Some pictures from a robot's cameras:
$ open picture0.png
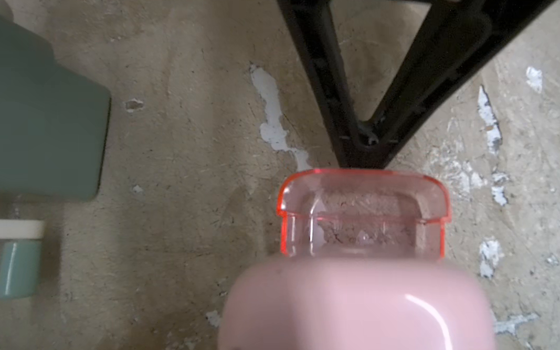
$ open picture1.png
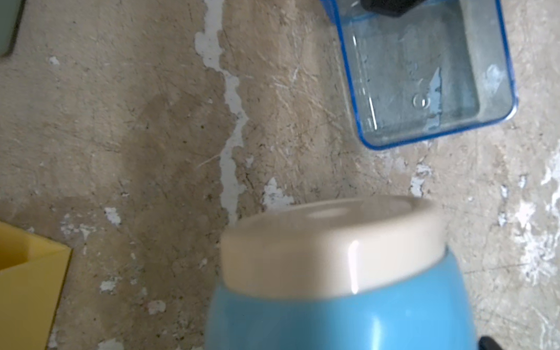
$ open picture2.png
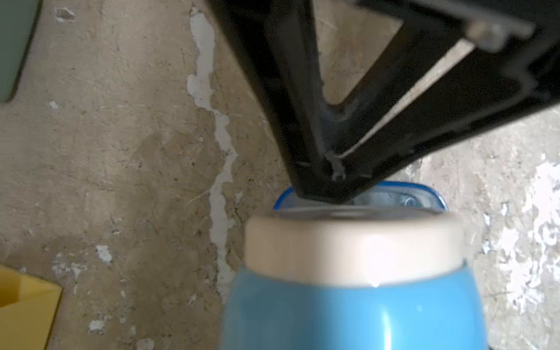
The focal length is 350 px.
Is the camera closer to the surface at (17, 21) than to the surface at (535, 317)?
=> no
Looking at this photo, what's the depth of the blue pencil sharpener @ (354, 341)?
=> Depth: 5 centimetres.
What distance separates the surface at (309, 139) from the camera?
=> The camera is 8 centimetres from the surface at (309, 139).
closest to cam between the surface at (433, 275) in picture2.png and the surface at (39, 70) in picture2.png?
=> I'd say the surface at (433, 275) in picture2.png.
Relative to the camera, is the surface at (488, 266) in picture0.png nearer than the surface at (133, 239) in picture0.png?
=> yes
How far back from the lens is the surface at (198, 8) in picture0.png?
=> It's 18 centimetres away.
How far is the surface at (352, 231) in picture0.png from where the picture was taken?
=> 14 centimetres or so.
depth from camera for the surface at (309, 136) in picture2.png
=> Depth: 8 centimetres.
